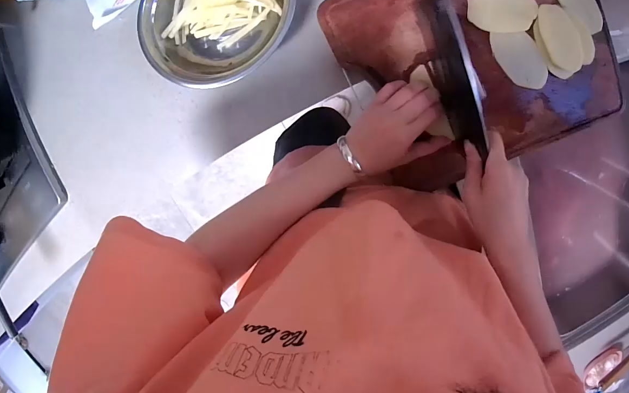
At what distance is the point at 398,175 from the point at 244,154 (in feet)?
3.32

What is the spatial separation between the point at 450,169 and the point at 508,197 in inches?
4.70

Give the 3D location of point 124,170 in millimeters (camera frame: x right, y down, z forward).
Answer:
(-288, -44, 444)

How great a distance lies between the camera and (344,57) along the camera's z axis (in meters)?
0.35

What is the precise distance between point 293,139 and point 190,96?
23.2 cm

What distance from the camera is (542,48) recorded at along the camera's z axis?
315 mm

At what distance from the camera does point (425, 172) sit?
387 mm

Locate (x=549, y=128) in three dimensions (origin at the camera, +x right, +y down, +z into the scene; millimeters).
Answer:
(307, -98, 355)

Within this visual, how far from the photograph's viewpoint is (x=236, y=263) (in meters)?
0.33

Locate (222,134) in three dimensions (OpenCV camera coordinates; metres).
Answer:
(-0.121, -0.082, 0.424)

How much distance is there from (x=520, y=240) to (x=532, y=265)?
0.106ft

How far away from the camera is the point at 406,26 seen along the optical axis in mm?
332

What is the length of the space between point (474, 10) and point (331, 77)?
194 millimetres

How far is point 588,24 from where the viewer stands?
0.29 meters

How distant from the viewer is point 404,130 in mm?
326

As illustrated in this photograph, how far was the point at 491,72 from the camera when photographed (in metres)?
0.34

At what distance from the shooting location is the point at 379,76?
0.35 metres
